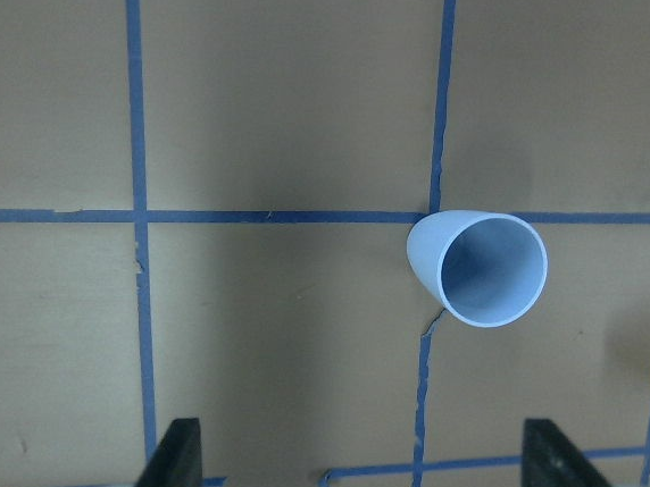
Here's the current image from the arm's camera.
### How far from the surface at 8,268 is the surface at 68,254?
(1) 46 mm
(2) 68 mm
(1)

### please estimate depth for the surface at 8,268
(1) 404 mm
(2) 207 mm
(1)

### How far off is the surface at 163,236 from whoever took this picture?
(1) 1947 mm
(2) 4200 mm
(3) 903 mm
(4) 418 mm
(4)

### need distance the surface at 85,481 to the surface at 96,481
8 mm

### Quick sanity check: the surface at 231,117 more than 200 mm out from the camera?
(1) No
(2) Yes
(2)

### Work out how far the surface at 85,481 is from the camera's viewpoint.
(1) 447 mm
(2) 216 mm
(3) 925 mm
(4) 105 mm
(1)

